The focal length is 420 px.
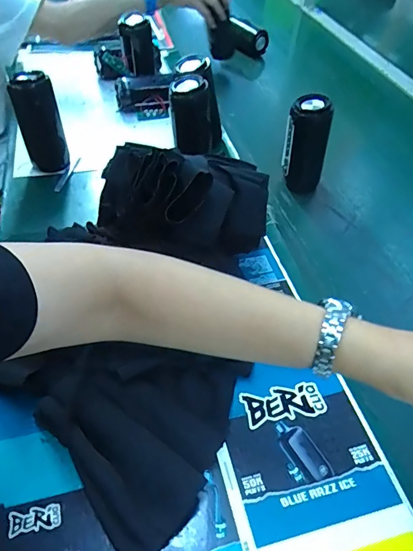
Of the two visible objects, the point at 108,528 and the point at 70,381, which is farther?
the point at 70,381

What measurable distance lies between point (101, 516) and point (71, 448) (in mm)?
63

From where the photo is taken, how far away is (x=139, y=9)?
0.782 m

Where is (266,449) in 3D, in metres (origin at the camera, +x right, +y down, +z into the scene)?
(0.058, 0.169, 0.404)

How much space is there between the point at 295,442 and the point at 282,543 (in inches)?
3.44

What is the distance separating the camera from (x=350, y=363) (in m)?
0.277

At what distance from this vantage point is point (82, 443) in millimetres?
380

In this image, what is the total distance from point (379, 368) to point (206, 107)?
1.579 feet

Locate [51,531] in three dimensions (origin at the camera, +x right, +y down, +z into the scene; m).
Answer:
(-0.130, 0.215, 0.350)

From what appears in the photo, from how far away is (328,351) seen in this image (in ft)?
0.924

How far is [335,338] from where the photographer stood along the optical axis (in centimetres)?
27.9

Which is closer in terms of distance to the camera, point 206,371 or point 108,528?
point 108,528

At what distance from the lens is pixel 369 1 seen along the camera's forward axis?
1.562 m

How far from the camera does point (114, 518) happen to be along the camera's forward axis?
35.5 cm

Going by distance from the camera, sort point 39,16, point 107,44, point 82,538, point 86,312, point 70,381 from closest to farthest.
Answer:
point 86,312
point 82,538
point 70,381
point 39,16
point 107,44

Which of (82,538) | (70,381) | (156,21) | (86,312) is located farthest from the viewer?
(156,21)

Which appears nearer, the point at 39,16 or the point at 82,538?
the point at 82,538

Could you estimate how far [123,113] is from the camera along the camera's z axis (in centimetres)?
80.3

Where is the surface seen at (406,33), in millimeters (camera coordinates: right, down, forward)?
(783, -947, 1627)

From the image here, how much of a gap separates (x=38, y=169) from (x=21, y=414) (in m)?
0.417

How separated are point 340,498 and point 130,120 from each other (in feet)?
2.309

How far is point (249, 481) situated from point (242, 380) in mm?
101

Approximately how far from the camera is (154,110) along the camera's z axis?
31.51 inches
